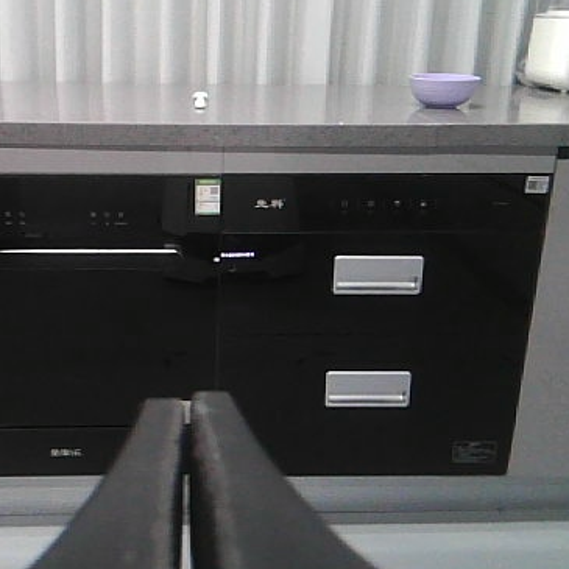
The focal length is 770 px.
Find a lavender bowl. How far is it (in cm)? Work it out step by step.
Position in the image: (437, 89)
Opposite edges: (412, 90), (474, 90)
Size in the image = 474 - 412 = 62 px
Physical size ≈ 11.3 cm
Distance from the camera = focal length · physical size / size in the image = 770 · 11.3 / 62 = 140.3 cm
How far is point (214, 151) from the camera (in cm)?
134.2
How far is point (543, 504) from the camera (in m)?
1.605
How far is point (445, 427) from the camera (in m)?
1.536
